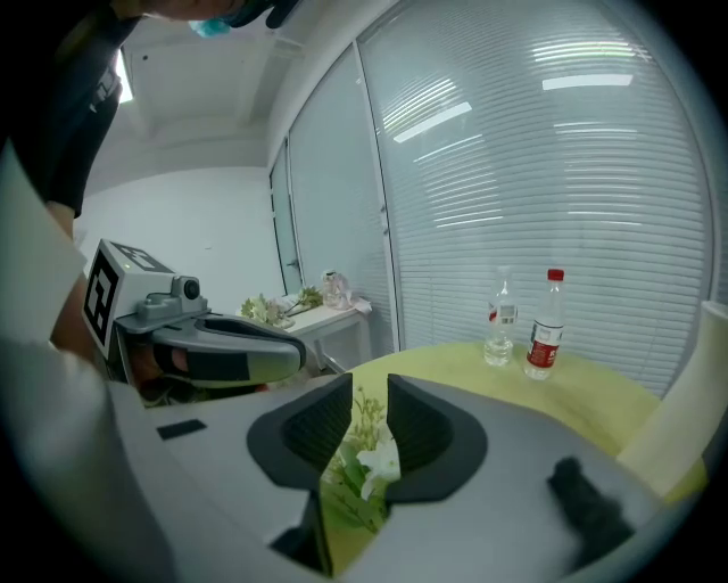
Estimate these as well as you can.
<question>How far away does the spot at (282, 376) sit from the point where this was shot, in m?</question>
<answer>0.10</answer>
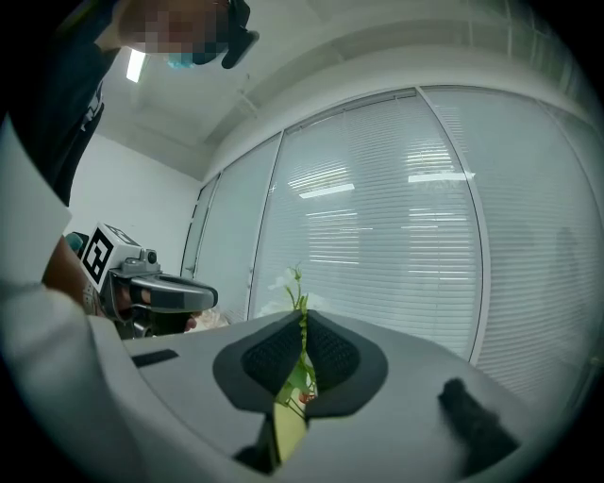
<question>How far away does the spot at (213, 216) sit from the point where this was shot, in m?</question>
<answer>1.46</answer>
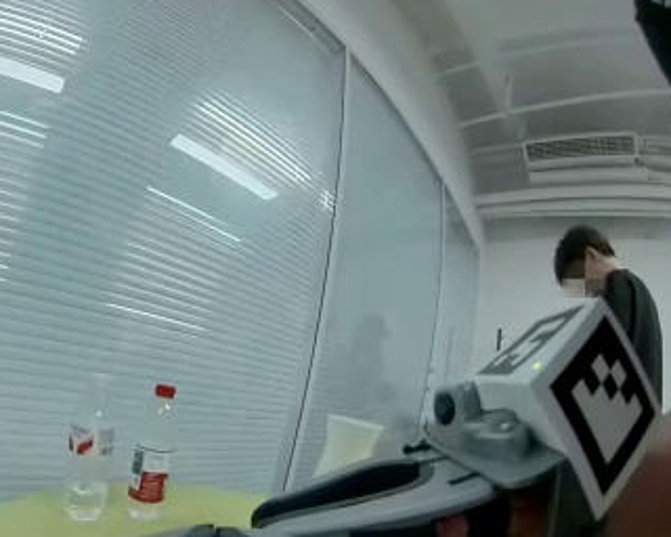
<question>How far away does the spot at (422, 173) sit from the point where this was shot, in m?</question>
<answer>2.00</answer>
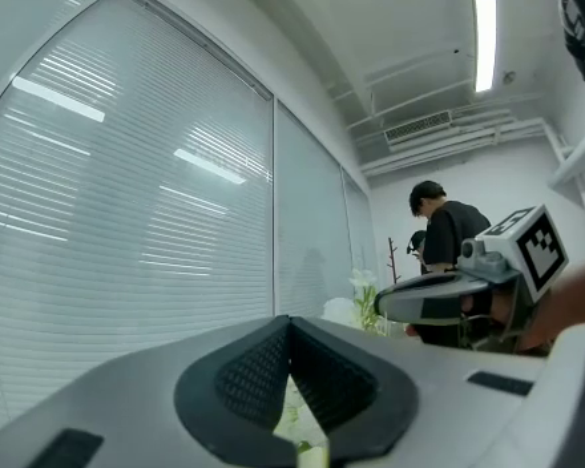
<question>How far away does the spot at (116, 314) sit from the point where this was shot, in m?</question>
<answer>0.42</answer>
